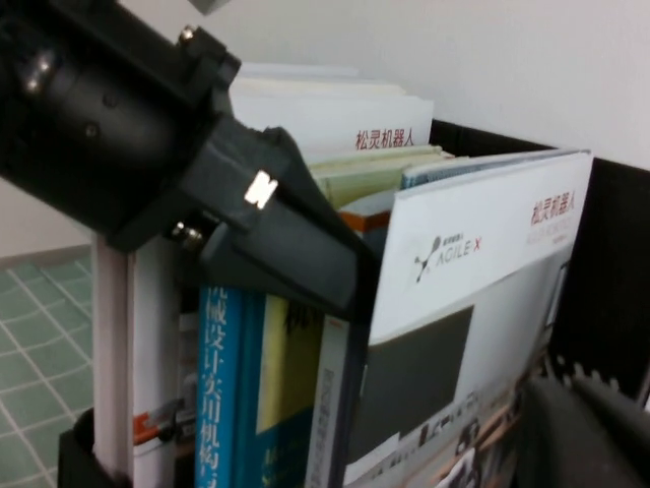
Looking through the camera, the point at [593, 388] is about 4.2 inches away.
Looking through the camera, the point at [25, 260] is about 28.5 inches away.
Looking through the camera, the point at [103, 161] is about 7.9 inches away.
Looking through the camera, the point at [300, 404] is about 11.2 inches away.
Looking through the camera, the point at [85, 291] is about 26.4 inches away.
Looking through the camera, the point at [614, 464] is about 3.3 inches away.
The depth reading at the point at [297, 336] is 10.7 inches.
